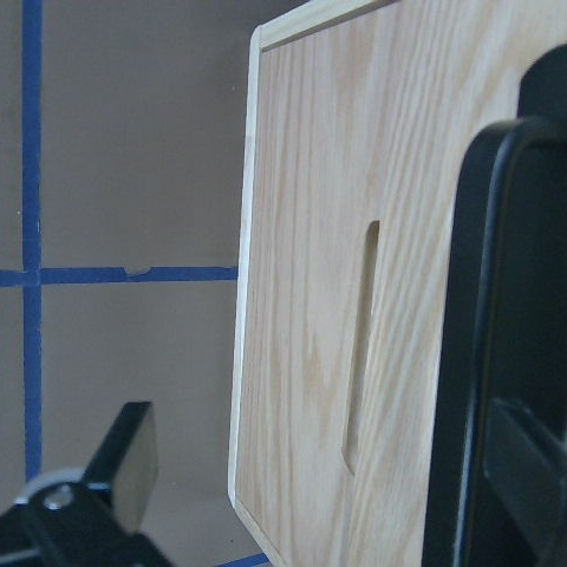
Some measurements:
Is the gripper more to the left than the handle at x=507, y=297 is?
Yep.
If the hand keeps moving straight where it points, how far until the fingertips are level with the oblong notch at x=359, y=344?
Approx. 0.091 m.
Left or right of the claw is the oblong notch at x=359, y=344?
Right, as far as I can tell.
